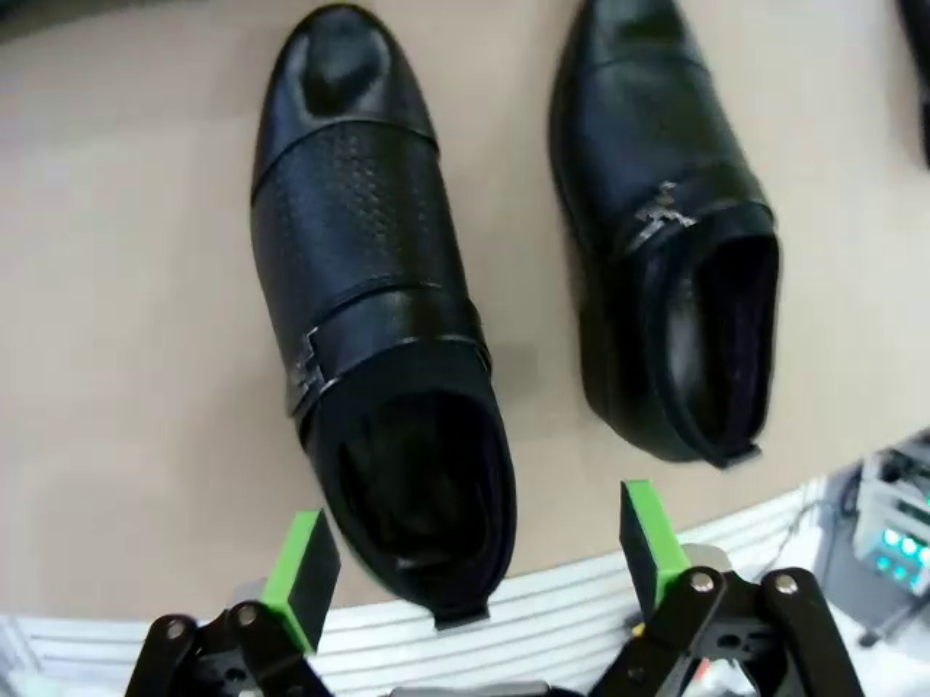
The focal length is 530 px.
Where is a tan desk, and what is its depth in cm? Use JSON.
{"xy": [131, 365], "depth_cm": 22.7}
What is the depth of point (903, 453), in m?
1.701
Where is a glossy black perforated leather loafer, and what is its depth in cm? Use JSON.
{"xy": [364, 249], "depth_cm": 18.7}
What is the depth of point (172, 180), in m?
0.215
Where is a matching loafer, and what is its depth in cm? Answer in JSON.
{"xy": [656, 174], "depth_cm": 21.8}
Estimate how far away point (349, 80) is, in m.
0.195
